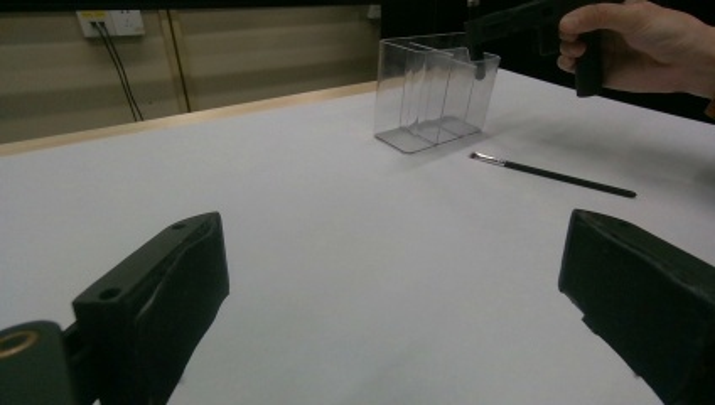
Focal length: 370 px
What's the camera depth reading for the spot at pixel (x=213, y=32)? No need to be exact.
53 inches
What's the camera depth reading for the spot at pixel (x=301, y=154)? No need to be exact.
14 inches
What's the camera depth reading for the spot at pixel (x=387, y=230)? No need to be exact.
11 inches
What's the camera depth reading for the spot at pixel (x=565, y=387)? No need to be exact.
7 inches
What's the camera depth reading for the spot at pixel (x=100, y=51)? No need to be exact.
46 inches
